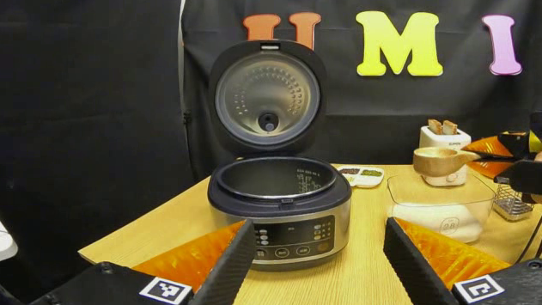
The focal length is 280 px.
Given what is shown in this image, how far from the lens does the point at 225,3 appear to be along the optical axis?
970 mm

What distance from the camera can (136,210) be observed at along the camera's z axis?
3.312 feet

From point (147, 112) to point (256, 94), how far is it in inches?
26.57

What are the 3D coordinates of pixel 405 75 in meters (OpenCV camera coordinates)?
(0.482, -0.308, 0.862)

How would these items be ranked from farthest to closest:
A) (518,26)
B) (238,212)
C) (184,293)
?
1. (518,26)
2. (238,212)
3. (184,293)

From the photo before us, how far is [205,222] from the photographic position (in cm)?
55.6

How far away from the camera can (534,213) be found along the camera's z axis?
391mm

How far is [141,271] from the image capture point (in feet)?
0.326

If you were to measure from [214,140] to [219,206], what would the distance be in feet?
2.647

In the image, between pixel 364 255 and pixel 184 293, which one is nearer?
pixel 184 293

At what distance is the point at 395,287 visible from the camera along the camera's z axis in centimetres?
32.3

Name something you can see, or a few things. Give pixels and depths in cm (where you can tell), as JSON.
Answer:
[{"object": "rice cooker", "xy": [280, 205], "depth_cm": 35.5}, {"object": "wooden spoon", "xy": [436, 161]}, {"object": "clear rice container", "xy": [441, 214]}, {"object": "wooden table", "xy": [329, 291], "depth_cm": 34.1}]

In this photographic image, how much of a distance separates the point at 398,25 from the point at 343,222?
85.4 centimetres

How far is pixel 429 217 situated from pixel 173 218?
500 millimetres

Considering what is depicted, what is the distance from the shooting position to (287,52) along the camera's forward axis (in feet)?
1.433

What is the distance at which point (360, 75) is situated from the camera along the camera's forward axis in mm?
908

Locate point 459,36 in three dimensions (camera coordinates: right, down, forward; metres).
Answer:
(0.699, -0.475, 0.758)

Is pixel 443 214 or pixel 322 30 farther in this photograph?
pixel 322 30
